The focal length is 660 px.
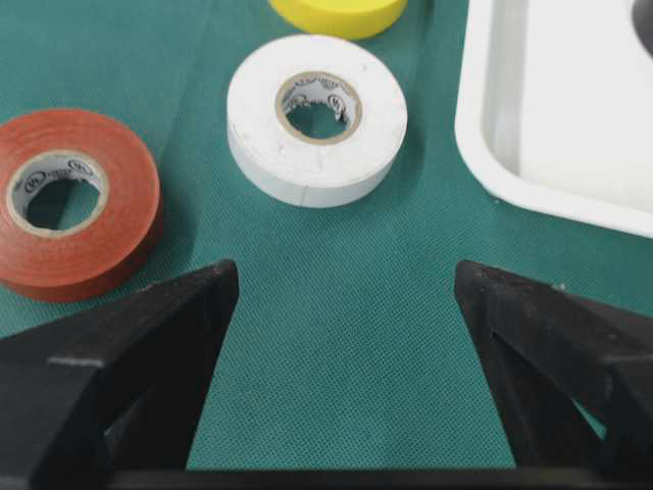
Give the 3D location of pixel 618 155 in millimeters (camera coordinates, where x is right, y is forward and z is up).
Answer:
(140, 312, 47)

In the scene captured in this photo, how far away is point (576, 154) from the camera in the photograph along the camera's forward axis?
0.309m

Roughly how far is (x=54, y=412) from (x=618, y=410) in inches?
2.69

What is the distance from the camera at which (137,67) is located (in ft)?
0.976

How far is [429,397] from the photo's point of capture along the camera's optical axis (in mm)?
257

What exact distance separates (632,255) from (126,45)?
0.246 m

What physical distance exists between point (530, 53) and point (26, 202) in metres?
0.244

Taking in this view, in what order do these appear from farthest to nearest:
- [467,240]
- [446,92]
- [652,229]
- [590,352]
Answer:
[446,92] > [467,240] > [652,229] > [590,352]

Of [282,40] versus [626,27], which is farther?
[626,27]

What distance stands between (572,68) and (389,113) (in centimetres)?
11.1

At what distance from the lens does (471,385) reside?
0.261 metres

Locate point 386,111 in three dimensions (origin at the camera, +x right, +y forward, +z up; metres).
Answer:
(0.027, 0.284, 0.061)

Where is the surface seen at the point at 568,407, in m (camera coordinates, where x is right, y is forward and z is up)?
(0.045, 0.120, -0.028)

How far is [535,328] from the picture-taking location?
0.349 ft

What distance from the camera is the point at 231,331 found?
25.7cm

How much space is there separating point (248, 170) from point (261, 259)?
0.038 m

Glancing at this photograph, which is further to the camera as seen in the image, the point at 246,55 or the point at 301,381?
the point at 246,55

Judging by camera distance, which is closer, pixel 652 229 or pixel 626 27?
pixel 652 229

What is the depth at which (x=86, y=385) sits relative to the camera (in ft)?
0.272

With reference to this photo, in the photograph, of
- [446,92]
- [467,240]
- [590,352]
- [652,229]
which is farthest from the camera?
[446,92]

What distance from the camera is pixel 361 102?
28.4cm

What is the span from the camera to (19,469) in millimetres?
80
